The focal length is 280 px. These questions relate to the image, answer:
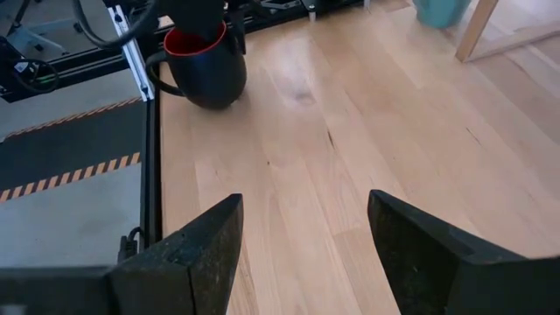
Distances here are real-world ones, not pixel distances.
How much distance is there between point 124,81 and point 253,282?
1.808 meters

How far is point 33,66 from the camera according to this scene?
19.63 inches

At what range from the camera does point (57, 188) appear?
1321mm

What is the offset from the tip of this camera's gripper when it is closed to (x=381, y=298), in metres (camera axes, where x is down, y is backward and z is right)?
(0.112, -0.150, 0.084)

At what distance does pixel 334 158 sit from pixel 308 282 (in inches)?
5.77

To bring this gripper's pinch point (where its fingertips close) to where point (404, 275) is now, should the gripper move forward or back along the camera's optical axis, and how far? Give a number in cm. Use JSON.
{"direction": "back", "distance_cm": 2.9}

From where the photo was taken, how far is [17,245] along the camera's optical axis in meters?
1.198

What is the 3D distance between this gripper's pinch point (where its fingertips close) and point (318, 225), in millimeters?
207

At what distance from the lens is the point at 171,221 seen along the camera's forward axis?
0.336m

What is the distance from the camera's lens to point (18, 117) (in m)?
1.699

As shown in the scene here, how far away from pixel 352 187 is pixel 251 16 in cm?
37.8

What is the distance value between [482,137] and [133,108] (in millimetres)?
1625

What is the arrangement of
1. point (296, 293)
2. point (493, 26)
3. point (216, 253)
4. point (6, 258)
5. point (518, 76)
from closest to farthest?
point (216, 253), point (296, 293), point (518, 76), point (493, 26), point (6, 258)

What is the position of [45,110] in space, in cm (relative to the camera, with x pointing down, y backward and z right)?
(-28.2, -168.8, -141.6)

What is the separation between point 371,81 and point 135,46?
0.356 m

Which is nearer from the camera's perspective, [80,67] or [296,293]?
[296,293]

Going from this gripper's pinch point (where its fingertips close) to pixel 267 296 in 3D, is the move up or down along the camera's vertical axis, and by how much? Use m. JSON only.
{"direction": "down", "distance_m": 0.117}

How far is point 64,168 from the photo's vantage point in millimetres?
1382

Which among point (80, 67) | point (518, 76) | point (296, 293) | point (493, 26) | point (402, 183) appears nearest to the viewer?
point (296, 293)

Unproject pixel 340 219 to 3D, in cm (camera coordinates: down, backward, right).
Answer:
(6.7, -30.6, 6.6)

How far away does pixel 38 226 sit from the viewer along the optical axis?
4.025 feet

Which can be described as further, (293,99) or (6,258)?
(6,258)

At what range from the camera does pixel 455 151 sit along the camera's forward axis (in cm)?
33.0

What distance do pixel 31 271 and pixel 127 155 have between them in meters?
1.509

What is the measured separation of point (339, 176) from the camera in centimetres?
33.5

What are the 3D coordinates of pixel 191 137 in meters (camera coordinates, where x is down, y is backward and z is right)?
(-0.028, -0.406, -0.128)

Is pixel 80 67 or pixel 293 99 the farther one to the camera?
pixel 80 67
